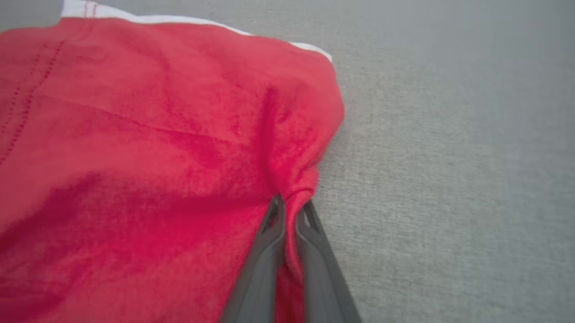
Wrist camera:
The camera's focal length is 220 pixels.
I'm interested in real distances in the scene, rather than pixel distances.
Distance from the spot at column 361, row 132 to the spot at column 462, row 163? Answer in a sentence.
My estimate is 5.6 centimeters.
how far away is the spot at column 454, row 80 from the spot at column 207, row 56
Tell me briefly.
Close to 16.1 centimeters.
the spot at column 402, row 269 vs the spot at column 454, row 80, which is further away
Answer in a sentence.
It's the spot at column 454, row 80.
